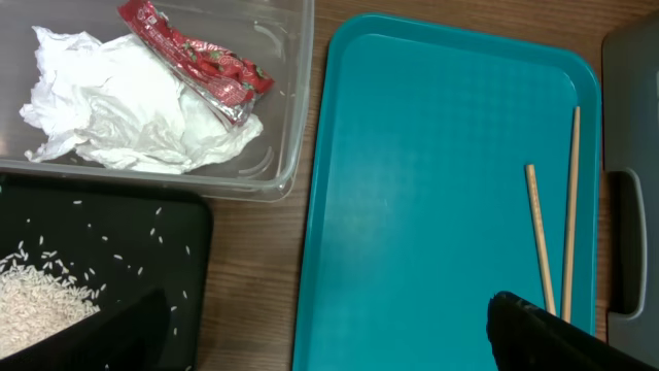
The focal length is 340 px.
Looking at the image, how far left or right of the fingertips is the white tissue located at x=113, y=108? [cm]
Left 18.1 cm
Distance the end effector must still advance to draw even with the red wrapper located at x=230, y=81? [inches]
~8.9 in
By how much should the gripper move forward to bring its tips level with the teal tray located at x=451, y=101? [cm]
~28.7 cm
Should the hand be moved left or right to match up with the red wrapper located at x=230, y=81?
Left
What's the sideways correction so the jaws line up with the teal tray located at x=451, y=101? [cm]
Right 12.9 cm
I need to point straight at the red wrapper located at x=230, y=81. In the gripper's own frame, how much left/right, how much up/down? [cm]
Left 8.5 cm, up 2.7 cm
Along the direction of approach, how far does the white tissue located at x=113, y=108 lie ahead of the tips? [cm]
~20.7 cm
